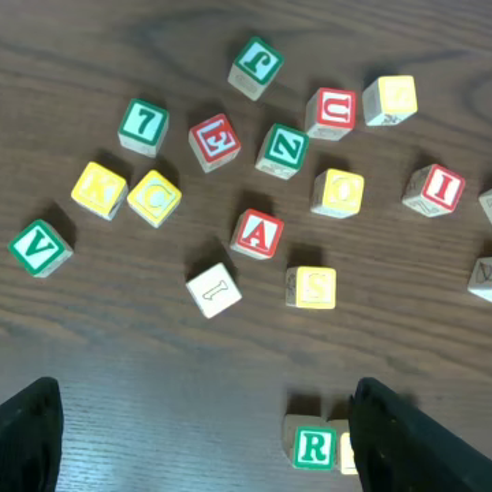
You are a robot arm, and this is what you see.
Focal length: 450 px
(1) Which has less clearance from the photo's bottom edge, the green block at pixel [316, 438] or the green cube at pixel [286, 142]?
Solution: the green block
(2) If I drag the green block at pixel [316, 438] straight away from the pale block at pixel [213, 289], which way does it move in the image, right or left?
Solution: right
(3) Would packing the green block at pixel [316, 438] away shrink the tally of items right of the gripper in the camera's view?
Solution: yes
